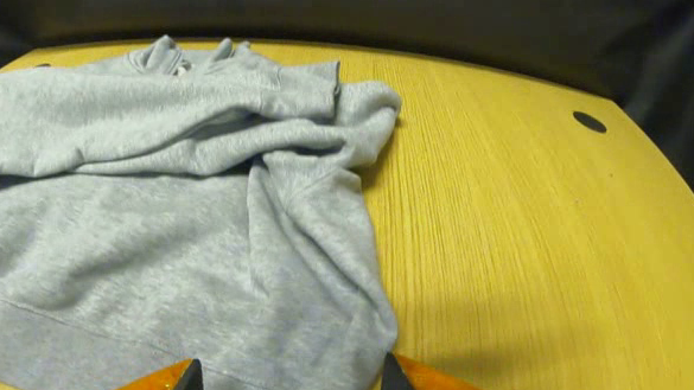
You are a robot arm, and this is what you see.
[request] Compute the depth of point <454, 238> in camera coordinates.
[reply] Looks like 262 mm.
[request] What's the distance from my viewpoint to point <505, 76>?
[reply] 551 mm or so.
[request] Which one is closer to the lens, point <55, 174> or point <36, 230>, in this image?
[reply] Point <36, 230>, it seems.
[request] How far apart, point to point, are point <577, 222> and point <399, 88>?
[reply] Somewhere around 274 mm.
